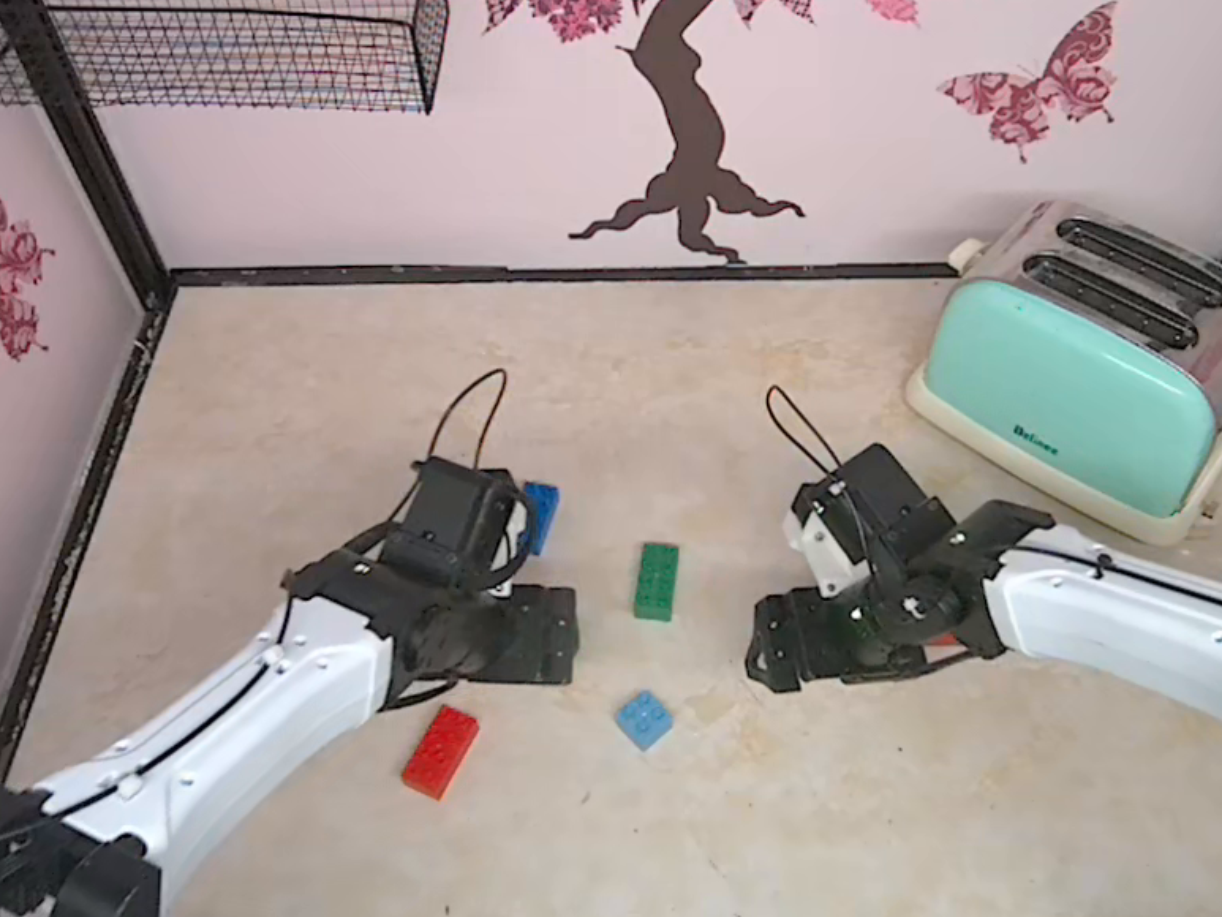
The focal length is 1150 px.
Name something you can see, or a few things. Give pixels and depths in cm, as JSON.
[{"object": "red lego brick", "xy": [433, 764], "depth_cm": 88.0}, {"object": "mint green toaster", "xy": [1116, 369], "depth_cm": 92.5}, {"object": "long green lego brick", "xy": [658, 571], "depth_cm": 99.1}]
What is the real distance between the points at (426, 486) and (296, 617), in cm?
13.2
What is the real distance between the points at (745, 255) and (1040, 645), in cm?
71.4
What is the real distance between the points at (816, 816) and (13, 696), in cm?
68.3
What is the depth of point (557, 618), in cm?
79.8
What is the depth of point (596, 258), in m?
1.270
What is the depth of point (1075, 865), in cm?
84.9
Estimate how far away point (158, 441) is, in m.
1.089
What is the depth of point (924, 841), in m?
0.866
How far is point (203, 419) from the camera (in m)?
1.116
